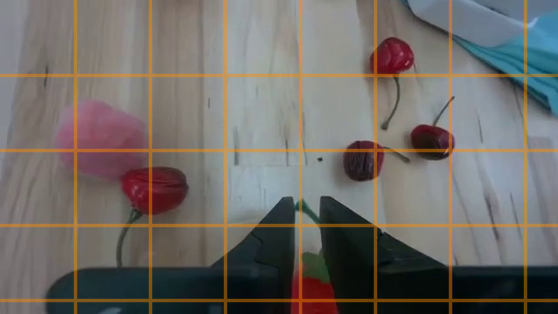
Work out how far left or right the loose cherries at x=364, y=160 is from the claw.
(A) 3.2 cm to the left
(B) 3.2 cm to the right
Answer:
(B) 3.2 cm to the right
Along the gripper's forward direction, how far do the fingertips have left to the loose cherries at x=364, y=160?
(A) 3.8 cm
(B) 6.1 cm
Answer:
(A) 3.8 cm
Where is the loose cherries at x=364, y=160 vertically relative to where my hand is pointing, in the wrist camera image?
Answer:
0.5 cm up
